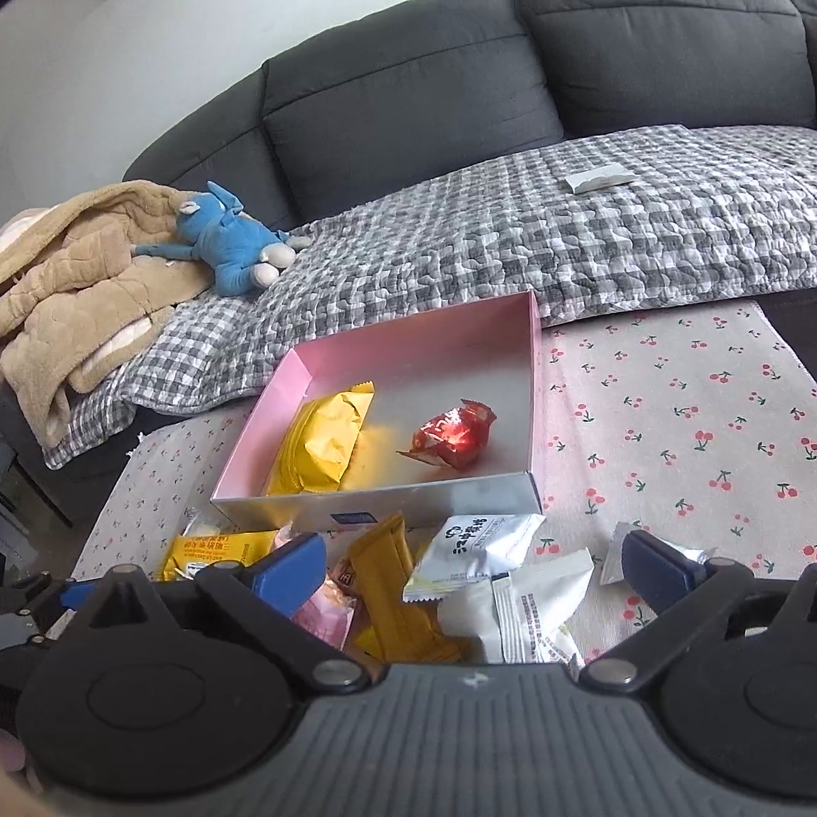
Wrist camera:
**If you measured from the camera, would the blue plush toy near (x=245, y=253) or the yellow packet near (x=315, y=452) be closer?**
The yellow packet is the nearer one.

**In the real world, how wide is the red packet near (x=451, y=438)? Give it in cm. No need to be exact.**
Approximately 6cm.

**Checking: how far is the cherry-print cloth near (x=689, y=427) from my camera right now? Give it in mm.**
The cherry-print cloth near (x=689, y=427) sits about 294mm away.

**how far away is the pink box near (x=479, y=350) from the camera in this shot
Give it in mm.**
417mm or so.

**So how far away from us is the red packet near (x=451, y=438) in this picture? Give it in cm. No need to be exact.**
Close to 31cm.

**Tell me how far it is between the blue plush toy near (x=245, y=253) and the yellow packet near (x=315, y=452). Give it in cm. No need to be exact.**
Around 58cm, point to point.

